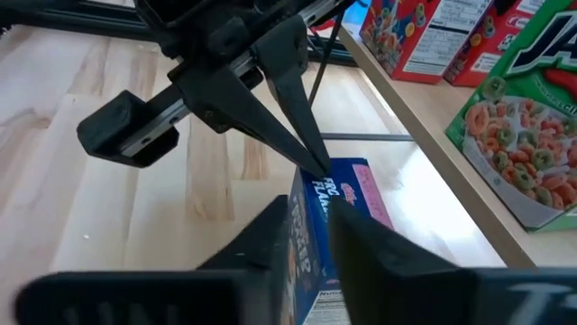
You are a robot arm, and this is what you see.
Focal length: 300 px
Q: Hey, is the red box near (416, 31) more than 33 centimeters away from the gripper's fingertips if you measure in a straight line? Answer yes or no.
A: no
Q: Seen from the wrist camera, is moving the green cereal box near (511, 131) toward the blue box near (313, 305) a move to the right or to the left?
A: left
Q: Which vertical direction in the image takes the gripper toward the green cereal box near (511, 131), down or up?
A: up
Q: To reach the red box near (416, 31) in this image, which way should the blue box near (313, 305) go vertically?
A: up
